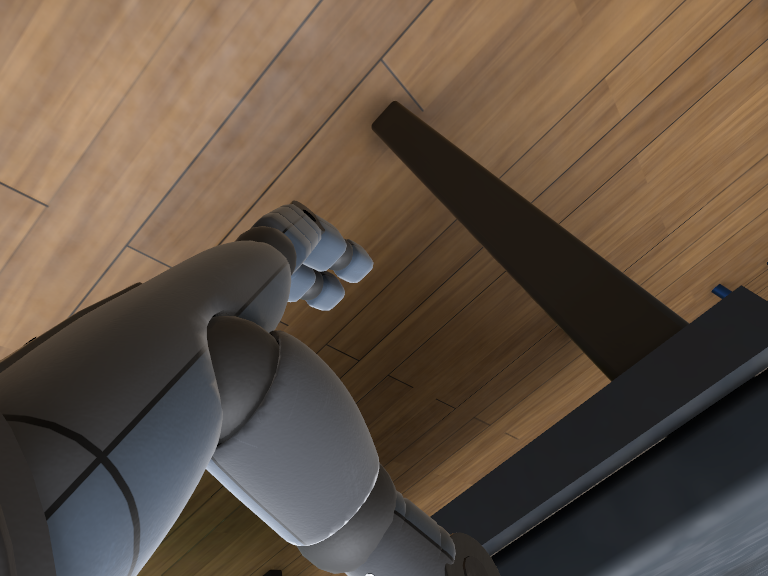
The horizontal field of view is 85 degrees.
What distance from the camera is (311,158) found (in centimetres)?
80.0

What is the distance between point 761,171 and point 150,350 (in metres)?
1.723

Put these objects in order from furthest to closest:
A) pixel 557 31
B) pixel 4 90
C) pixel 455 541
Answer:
pixel 557 31 > pixel 4 90 > pixel 455 541

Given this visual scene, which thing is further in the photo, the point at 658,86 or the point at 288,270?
the point at 658,86

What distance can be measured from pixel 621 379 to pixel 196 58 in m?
0.719

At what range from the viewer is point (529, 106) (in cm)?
88.2

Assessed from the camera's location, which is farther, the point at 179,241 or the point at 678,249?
the point at 678,249

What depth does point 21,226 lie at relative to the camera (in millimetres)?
711

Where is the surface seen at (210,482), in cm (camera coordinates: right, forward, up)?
(-54.8, 131.4, -61.4)

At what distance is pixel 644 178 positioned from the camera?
112.0cm

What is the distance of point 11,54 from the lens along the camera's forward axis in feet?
1.898

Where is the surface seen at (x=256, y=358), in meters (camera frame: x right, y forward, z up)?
(-0.022, 0.070, -0.012)

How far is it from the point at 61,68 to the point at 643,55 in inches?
42.65

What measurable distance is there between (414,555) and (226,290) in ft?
0.210

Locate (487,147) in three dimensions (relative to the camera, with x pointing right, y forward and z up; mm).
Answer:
(226, 909, 307)

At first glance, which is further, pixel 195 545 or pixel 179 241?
pixel 195 545

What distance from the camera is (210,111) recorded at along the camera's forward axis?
27.47 inches

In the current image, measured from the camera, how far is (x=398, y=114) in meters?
0.736

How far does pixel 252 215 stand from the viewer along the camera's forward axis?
0.830 metres

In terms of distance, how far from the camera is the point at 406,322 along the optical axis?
1.160 m

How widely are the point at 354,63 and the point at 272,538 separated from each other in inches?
68.09

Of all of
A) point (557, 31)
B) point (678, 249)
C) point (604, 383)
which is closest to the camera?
point (557, 31)

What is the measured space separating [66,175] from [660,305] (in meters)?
0.847
